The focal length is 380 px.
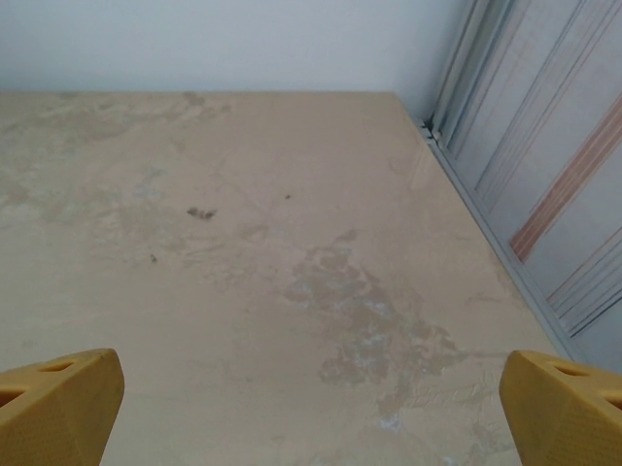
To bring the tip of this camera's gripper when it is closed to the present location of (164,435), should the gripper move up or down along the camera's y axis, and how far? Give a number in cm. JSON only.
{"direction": "down", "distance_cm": 11.3}

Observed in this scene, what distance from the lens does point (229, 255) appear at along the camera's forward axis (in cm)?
38.5

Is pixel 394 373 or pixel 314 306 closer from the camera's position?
pixel 394 373

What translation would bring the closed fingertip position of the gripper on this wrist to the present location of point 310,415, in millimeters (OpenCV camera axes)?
(1, 107, 197)

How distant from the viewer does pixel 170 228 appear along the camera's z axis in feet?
1.317

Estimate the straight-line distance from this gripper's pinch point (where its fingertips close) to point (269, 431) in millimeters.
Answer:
220

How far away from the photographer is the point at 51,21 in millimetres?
508

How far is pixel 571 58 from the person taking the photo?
395 millimetres

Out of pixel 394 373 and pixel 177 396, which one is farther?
pixel 394 373

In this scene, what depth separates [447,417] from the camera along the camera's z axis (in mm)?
299

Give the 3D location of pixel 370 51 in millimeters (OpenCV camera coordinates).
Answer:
(98, -282, 601)

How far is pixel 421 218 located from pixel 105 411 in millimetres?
406

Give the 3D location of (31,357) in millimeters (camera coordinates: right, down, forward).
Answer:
(-218, 100, 299)

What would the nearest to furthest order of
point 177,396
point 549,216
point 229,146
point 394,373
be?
point 177,396, point 394,373, point 549,216, point 229,146

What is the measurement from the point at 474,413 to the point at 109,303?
321 mm

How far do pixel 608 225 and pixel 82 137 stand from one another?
23.84 inches

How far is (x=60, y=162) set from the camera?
454 mm

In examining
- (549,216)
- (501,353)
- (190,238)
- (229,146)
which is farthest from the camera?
(229,146)

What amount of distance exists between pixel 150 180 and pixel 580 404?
45.7 centimetres

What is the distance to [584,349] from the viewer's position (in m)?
0.394

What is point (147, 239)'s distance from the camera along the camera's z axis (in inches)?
15.32

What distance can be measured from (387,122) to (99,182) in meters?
0.404

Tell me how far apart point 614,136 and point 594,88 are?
0.054 meters

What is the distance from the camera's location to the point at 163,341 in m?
0.318

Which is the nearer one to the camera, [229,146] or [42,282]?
[42,282]

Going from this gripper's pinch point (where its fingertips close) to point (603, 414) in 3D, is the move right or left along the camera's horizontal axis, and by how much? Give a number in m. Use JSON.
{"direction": "right", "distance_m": 0.048}

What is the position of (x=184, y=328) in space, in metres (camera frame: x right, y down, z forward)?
(-0.107, 0.084, 0.328)
